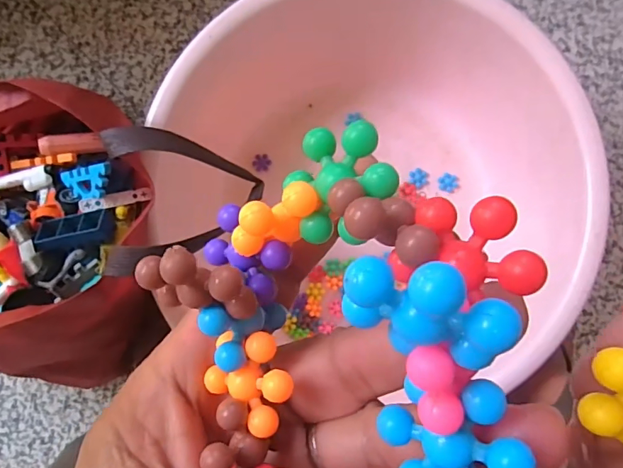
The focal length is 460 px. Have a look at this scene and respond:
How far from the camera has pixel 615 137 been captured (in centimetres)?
68.1

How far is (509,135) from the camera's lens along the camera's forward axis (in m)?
0.592

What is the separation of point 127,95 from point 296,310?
1.294 ft

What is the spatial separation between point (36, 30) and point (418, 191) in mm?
606

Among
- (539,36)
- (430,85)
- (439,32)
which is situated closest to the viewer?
(539,36)

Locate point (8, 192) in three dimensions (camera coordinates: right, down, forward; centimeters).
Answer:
(-30.5, -4.1, 46.0)

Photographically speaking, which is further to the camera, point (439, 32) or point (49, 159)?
point (439, 32)

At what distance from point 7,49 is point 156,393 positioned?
2.529 ft

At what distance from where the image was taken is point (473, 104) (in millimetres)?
609

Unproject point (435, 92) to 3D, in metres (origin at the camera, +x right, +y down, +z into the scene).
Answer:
(0.165, -0.187, 0.637)

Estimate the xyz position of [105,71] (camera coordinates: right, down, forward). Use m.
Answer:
(-0.301, -0.235, 0.682)

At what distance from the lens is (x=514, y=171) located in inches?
24.10

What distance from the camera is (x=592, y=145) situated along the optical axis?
505 millimetres

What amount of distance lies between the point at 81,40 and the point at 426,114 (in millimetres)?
512

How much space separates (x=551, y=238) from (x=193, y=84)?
47.4 centimetres

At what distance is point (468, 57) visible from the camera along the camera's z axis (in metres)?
0.572

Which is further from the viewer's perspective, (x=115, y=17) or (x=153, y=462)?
(x=115, y=17)

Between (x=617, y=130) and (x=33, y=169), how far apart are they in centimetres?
74.7

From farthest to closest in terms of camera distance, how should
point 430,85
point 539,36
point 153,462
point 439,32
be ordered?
point 430,85
point 439,32
point 539,36
point 153,462

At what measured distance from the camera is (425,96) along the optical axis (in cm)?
64.7

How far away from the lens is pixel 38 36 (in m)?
0.688

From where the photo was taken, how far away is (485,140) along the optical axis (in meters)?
0.622

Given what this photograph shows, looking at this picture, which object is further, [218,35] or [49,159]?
[218,35]
